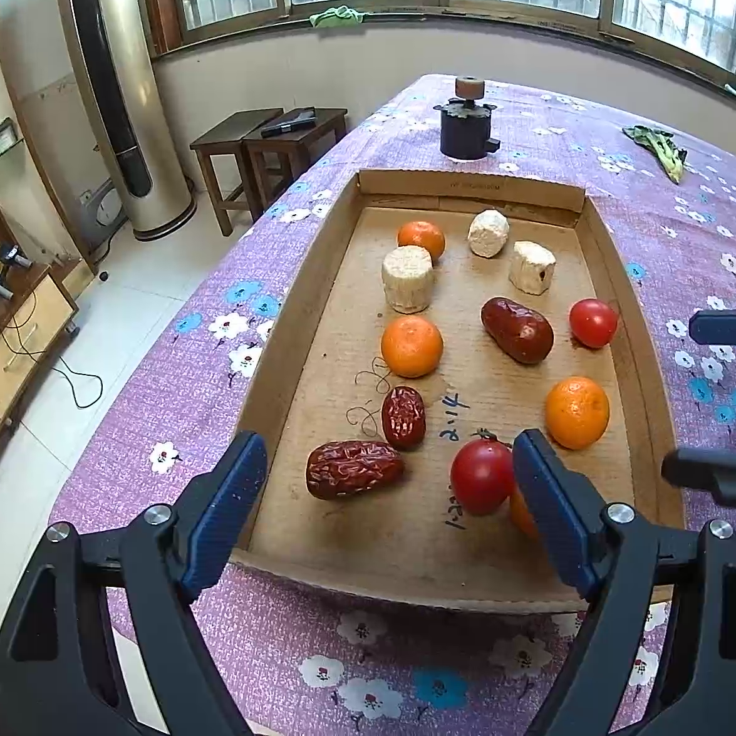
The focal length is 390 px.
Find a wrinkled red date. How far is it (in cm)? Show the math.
Pixel: (339, 468)
Opposite edges: (306, 475), (399, 455)
Apparent size = √((399 - 306)² + (475 - 455)²) = 95 px
Real size ≈ 4.2 cm
Depth = focal length × real size / apparent size = 390 × 4.2 / 95 = 17.2 cm
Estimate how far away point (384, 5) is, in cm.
109.5
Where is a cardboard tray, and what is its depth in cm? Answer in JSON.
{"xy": [399, 542], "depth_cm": 15.9}
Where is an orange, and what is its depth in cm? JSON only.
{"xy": [576, 409], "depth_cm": 16.6}
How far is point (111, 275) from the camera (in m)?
1.509
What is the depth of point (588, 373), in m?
0.212
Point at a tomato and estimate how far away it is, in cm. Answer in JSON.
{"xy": [482, 480], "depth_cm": 15.1}
